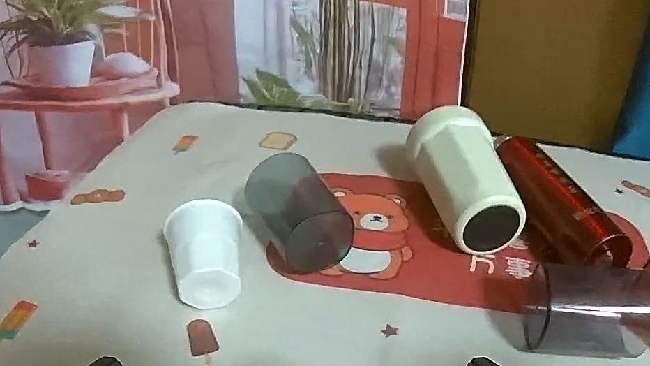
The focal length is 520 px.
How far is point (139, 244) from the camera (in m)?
0.475
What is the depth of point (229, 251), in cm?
39.5
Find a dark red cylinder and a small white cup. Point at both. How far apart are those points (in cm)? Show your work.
Dark red cylinder: pixel (562, 214), depth ~ 42.1 cm
Small white cup: pixel (201, 230), depth ~ 39.7 cm
Offset across the image ~ 31.0 cm
Depth offset = 42.1 - 39.7 = 2.4 cm
Straight-line distance = sqrt(offset across the image**2 + depth offset**2) = sqrt(31.0**2 + 2.4**2) = 31.1 cm
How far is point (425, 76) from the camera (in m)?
0.836
